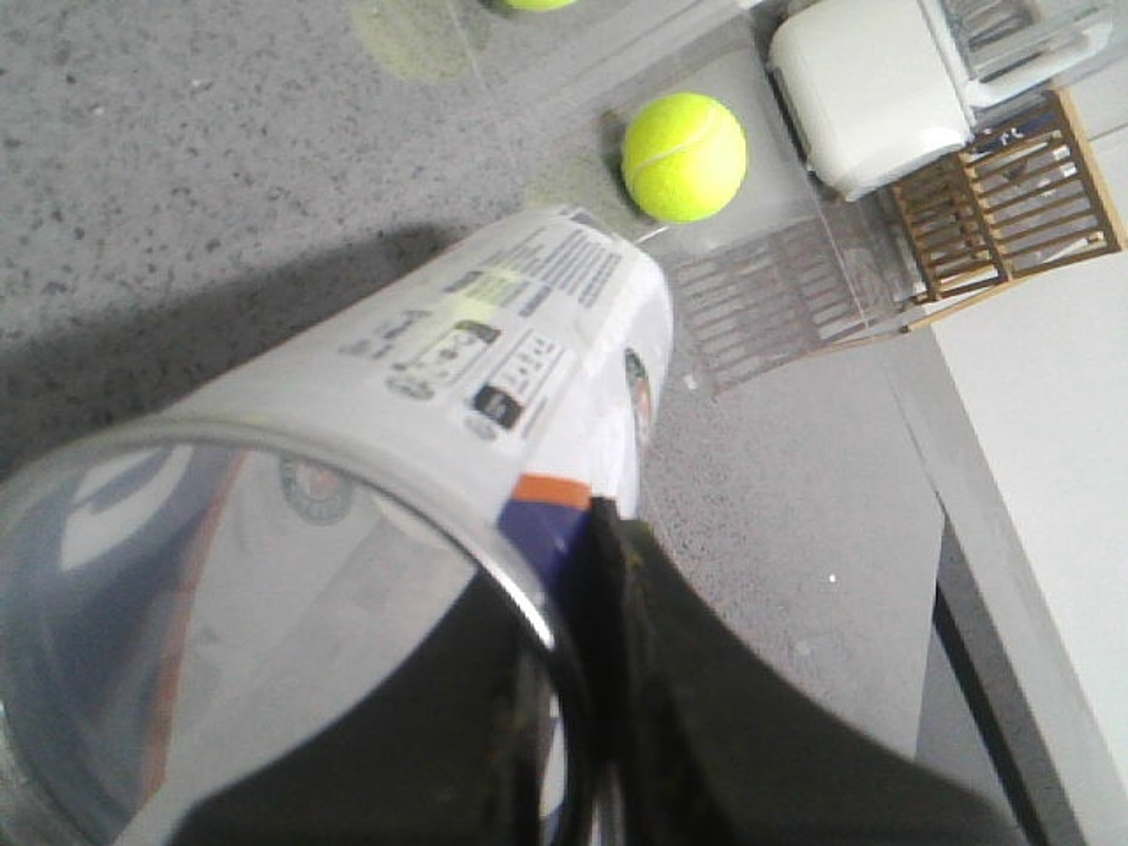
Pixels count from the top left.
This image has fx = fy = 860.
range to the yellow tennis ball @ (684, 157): 416 mm
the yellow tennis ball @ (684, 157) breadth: 63 mm
